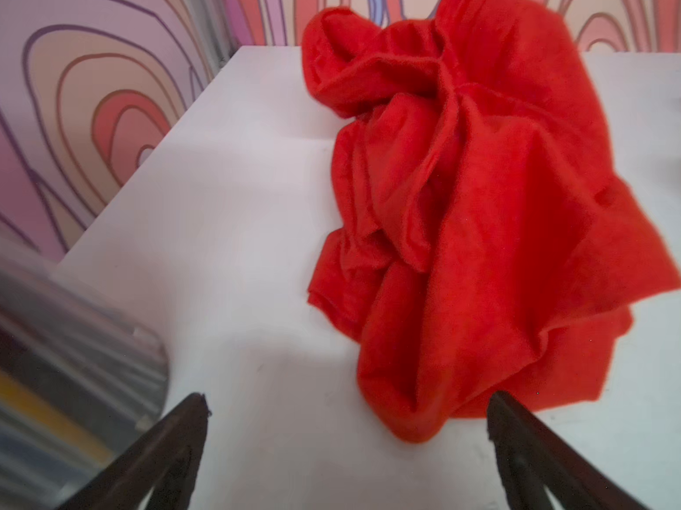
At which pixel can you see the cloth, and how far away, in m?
(469, 213), 0.123 m
